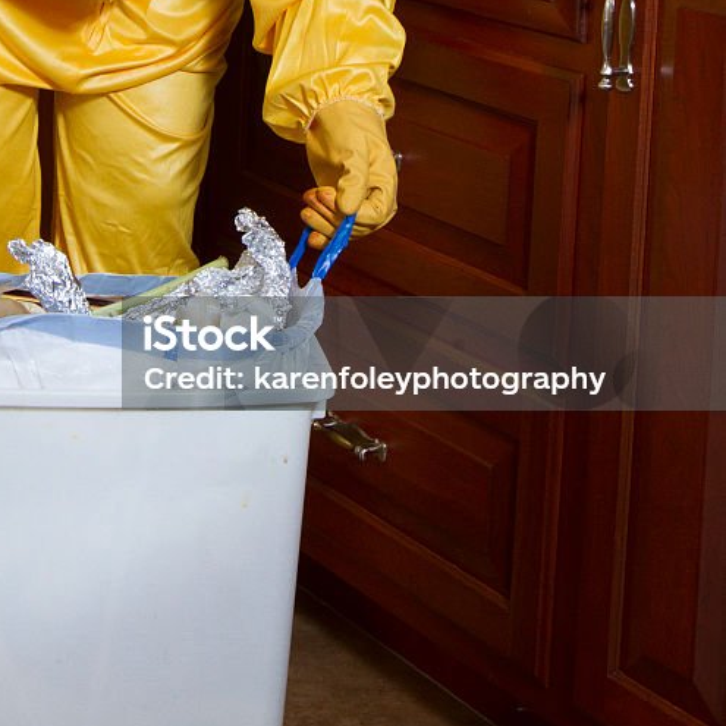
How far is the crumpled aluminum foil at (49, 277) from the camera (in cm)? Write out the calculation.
Edges: (8, 243), (90, 313)
True size ≈ 8.7 cm
Size in the image = √((90 - 8)² + (313 - 243)²) = 108 px
Focal length ≈ 1790 px
Distance = focal length × true size / size in the image = 1790 × 8.7 / 108 = 144.2 cm
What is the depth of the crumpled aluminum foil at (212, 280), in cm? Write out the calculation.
Edges: (126, 306), (298, 287)
True size ≈ 14.1 cm
Size in the image = √((298 - 126)² + (306 - 287)²) = 173 px
Distance = focal length × true size / size in the image = 1790 × 14.1 / 173 = 145.9 cm
